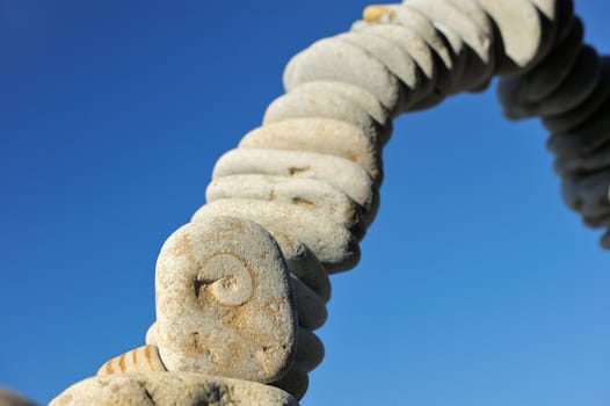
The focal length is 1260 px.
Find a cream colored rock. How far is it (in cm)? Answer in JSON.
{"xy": [296, 226], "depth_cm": 61.3}
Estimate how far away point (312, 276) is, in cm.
60.8
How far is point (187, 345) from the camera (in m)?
0.515
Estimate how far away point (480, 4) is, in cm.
81.3
